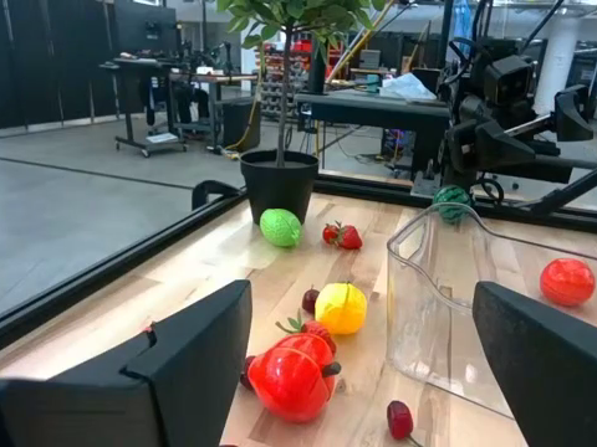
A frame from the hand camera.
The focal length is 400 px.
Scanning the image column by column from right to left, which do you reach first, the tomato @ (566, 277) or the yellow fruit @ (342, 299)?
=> The tomato
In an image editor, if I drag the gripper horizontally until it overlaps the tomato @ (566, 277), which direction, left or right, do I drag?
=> Right
